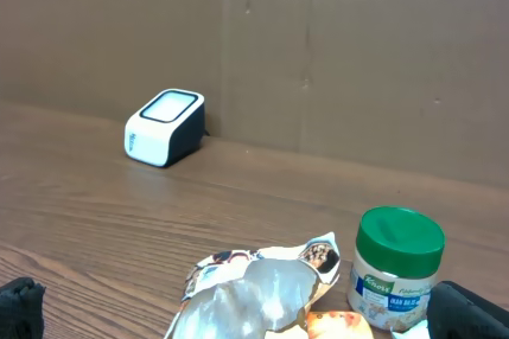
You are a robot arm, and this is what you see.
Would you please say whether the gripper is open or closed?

The gripper is open, with its dark fingers far apart at the bottom corners.

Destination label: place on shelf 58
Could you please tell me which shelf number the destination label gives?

The destination label gives shelf 58.

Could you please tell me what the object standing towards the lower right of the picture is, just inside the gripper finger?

It is a small jar with a green lid and a printed label.

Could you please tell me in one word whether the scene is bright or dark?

Bright

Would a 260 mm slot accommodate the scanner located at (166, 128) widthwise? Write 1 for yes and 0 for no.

1

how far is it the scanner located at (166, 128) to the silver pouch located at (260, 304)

345 mm

